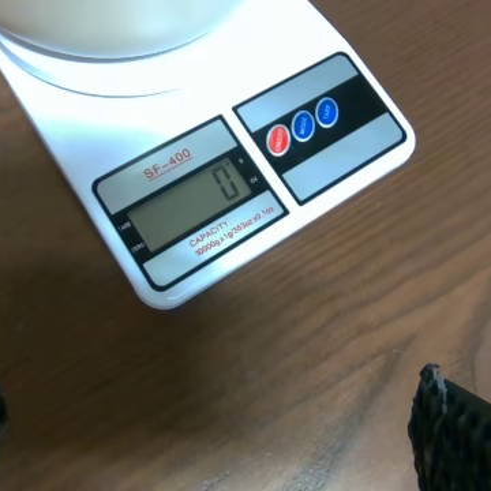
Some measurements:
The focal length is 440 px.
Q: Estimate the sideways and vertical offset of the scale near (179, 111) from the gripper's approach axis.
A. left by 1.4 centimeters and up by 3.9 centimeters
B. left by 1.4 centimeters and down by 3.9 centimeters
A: A
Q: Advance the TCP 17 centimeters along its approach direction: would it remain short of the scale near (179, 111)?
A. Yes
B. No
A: B
